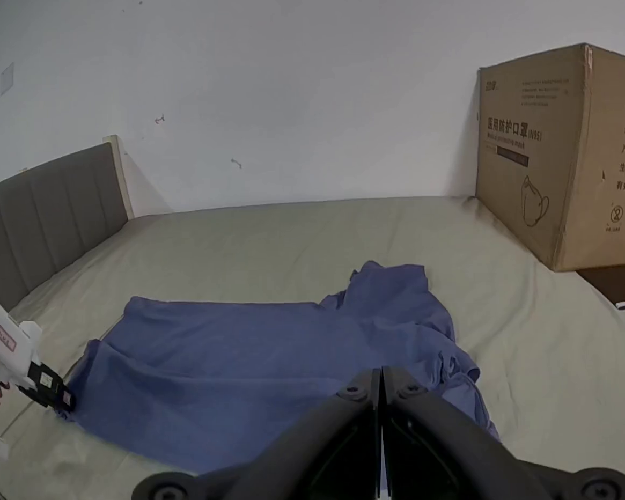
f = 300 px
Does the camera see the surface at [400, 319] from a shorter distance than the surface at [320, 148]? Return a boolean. True
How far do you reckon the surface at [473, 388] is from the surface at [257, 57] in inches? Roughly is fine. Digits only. 46
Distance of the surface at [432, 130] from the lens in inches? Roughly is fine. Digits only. 39
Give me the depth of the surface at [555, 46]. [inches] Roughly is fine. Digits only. 28
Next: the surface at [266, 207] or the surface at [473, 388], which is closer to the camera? surface at [473, 388]
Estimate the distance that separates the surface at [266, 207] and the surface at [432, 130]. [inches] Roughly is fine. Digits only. 26
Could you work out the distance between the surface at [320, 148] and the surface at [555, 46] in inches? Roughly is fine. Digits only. 39
